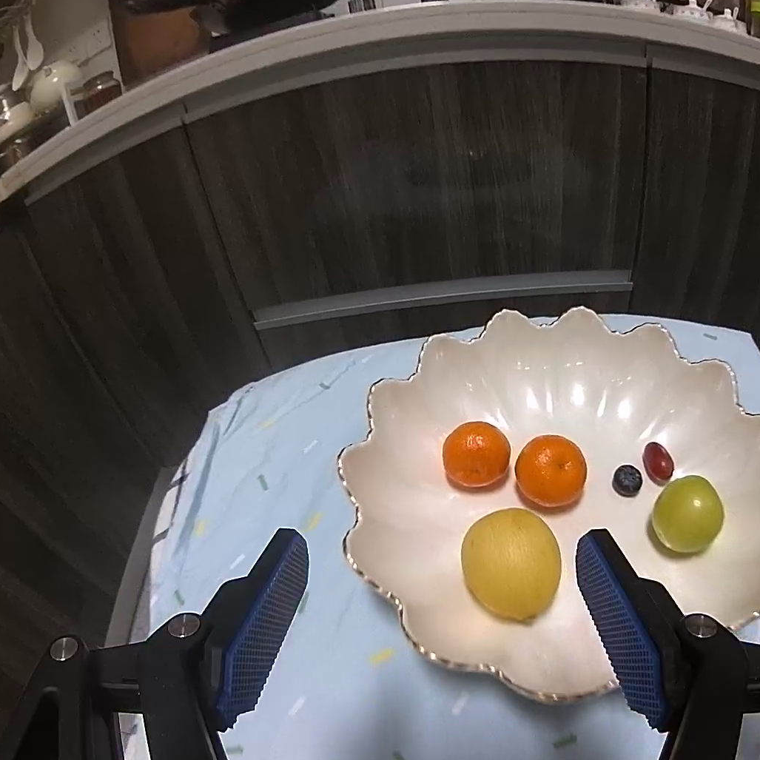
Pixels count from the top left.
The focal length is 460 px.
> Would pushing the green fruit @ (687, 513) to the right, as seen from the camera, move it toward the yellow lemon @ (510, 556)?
No.
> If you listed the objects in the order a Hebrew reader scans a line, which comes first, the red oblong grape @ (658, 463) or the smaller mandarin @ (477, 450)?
The red oblong grape.
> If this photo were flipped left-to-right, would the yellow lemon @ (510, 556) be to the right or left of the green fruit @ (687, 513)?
Right.
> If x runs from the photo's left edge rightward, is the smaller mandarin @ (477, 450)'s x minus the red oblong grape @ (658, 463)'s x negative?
Yes.
